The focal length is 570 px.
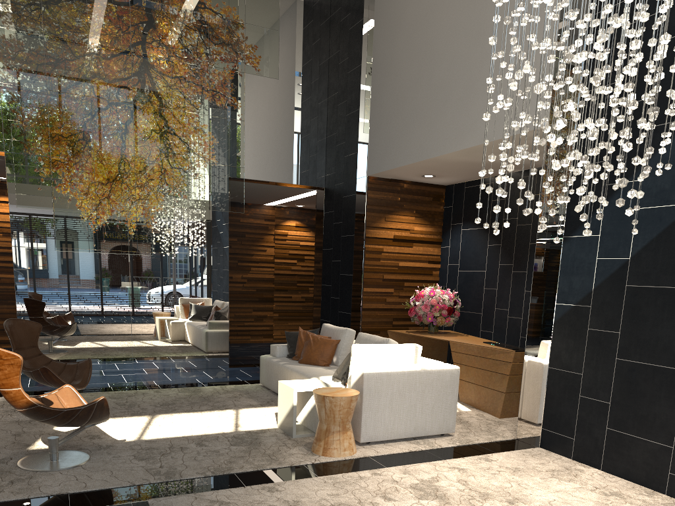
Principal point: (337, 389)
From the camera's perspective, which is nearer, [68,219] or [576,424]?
[576,424]

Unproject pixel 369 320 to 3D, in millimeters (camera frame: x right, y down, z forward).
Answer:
(457, -986, 8123)

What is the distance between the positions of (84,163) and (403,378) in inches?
181

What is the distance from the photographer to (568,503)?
387cm

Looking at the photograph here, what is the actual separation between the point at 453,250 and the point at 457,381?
3.49 meters

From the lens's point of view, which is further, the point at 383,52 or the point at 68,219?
the point at 383,52

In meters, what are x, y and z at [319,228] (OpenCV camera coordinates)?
(-0.29, -2.60, 9.15)

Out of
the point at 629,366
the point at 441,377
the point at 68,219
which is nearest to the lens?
the point at 629,366

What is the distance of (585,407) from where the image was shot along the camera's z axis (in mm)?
4700

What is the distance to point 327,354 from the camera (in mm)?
6588

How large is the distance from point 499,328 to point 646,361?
326cm

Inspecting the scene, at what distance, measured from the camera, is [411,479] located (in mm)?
4209

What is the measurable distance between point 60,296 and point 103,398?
4.15m

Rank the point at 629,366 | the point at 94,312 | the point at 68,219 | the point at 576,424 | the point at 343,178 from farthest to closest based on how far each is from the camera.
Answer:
the point at 343,178 > the point at 94,312 > the point at 68,219 > the point at 576,424 > the point at 629,366

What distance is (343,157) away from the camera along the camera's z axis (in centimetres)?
827

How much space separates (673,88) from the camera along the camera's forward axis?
12.8 feet

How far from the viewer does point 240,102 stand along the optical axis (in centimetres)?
721

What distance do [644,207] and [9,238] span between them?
964cm

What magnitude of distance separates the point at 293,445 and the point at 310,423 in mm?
435

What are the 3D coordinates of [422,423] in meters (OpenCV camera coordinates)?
(0.78, 0.31, 5.22)

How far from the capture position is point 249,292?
11.7m

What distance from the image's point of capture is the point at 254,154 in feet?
27.3

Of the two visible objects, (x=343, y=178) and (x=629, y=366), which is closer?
(x=629, y=366)
